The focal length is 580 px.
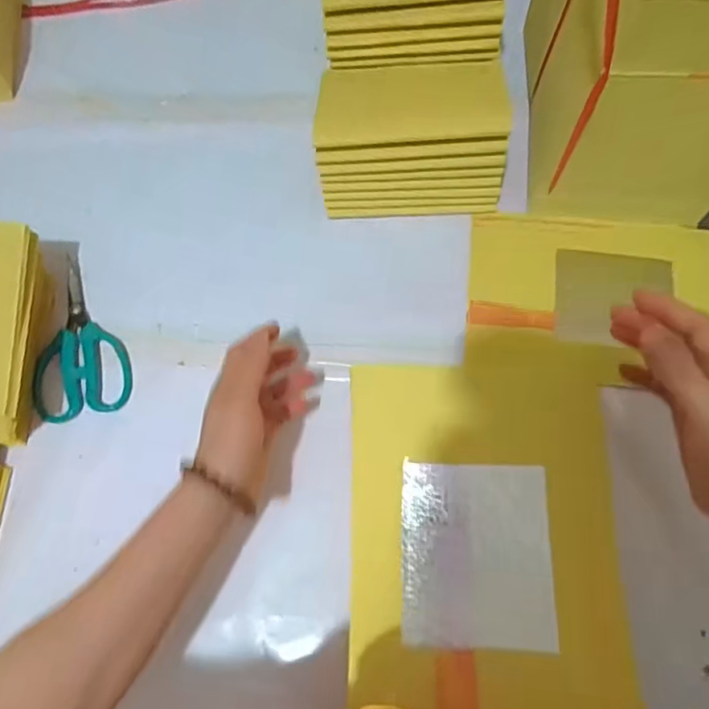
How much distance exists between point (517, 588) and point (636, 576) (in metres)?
0.168

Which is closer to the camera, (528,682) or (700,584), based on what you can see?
(528,682)

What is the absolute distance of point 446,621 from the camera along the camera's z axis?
34.4cm

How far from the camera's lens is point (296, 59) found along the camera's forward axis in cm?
85.8

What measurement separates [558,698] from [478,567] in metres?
0.077

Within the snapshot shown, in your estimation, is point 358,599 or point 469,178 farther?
point 469,178

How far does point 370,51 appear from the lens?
547mm

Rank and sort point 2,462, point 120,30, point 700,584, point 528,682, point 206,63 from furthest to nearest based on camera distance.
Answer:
point 206,63
point 120,30
point 2,462
point 700,584
point 528,682

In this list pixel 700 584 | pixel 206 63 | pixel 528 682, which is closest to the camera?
pixel 528 682

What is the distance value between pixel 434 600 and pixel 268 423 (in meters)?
0.178

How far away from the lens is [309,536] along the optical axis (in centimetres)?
46.5

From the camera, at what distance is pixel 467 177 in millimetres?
522

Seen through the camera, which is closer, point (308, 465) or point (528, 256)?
point (308, 465)

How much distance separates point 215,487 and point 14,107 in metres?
0.529

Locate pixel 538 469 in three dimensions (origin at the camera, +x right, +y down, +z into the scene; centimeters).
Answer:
(11.5, 7.2, 36.6)

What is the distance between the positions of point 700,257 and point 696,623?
0.302 metres

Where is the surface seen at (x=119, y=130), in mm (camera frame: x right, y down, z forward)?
(-244, -232, 607)

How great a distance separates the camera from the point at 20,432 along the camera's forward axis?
50.2 cm

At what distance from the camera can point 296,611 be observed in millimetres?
447

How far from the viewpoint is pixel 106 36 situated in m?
0.696

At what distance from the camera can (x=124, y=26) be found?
708 millimetres

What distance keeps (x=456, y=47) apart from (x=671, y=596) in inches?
19.57

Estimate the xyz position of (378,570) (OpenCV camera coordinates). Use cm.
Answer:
(1.4, 13.1, 35.4)
